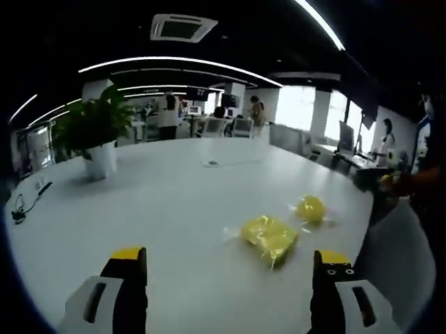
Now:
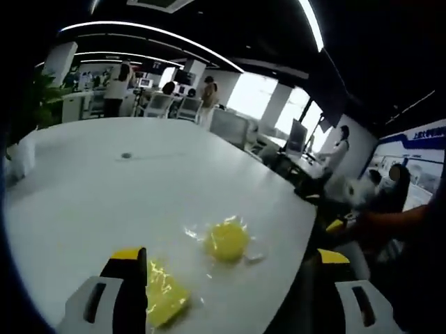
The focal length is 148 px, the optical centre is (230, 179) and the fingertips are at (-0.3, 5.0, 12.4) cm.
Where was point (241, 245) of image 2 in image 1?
[323, 213]
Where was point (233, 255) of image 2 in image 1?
[319, 215]
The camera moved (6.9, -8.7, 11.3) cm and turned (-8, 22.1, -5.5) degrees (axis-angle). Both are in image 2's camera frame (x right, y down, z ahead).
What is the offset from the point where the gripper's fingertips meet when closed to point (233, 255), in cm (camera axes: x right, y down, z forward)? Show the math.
Match in image 1: (319, 215)
Lens distortion: large, but it mostly cancels out here
Corrected for the turn = (319, 215) rotated by (8, -22.1, 5.5) degrees = (250, 195)
Disparity in y = 195 - 255 = -60 px
Pixels from centre = 195 - 179 = 16 px
Depth = (focal length · move down - pixels from centre · move ahead) / disparity = (148 · (-8.7) - 16 · 11.3) / (-60) = (-1287.6 - 180.8) / (-60) = -1468.4 / (-60) = 24.5 cm
Right of the camera ≈ 0.5 cm
Down from the camera ≈ 13.9 cm
Offset = (right, down, depth) - fingertips = (0.5, 13.9, 24.5) - (-0.3, 5.0, 12.4) = (0.8, 8.9, 12.1) cm
Would closing now pinch that exact spot? no
